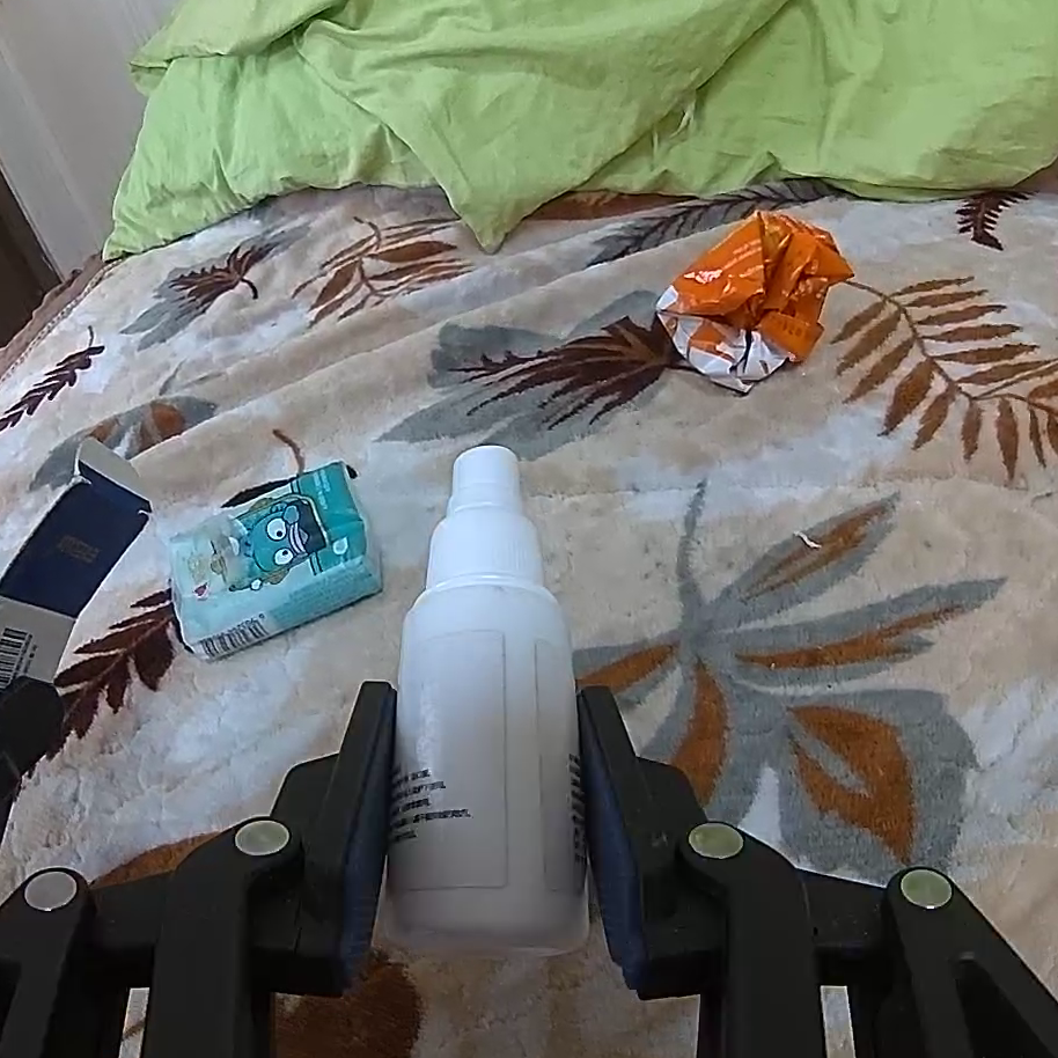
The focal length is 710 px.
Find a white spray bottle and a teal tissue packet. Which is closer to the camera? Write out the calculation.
White spray bottle: at (485, 702), depth: about 10.3 cm
Teal tissue packet: at (272, 567), depth: about 24.5 cm
Compare the depths: 10.3 < 24.5
Closer: white spray bottle
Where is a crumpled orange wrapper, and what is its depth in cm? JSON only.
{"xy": [758, 307], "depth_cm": 25.7}
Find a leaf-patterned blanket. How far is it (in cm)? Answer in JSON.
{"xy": [955, 527], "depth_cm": 19.9}
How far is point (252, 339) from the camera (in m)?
0.427
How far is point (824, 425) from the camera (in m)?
0.248
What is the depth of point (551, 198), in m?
0.430
